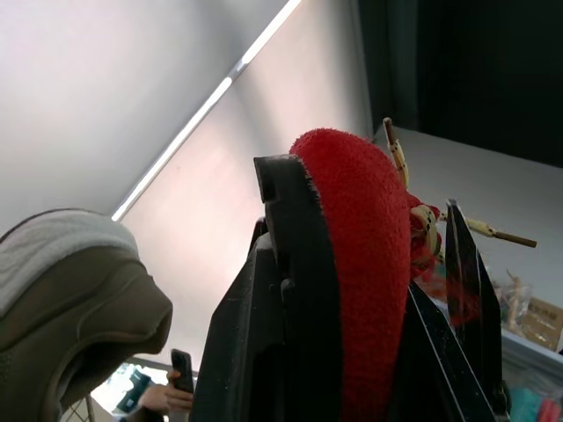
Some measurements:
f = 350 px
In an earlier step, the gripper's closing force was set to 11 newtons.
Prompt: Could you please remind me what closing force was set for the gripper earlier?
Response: 11 newtons

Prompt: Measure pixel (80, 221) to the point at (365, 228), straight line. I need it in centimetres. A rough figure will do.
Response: 22 cm

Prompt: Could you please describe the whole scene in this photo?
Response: A black gripper holds a fuzzy red item, with thin wooden-looking sticks poking out near it. A brownish shoe-like object with a pale lining is at the left, and a bright strip of light runs across the pale surface behind. Someone holding a phone is visible near the bottom left, and assorted items, including a brown box, are in the background at the right.

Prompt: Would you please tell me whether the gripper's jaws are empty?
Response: No, the gripper's jaws are not empty.

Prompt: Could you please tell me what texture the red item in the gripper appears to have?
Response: Soft and fuzzy

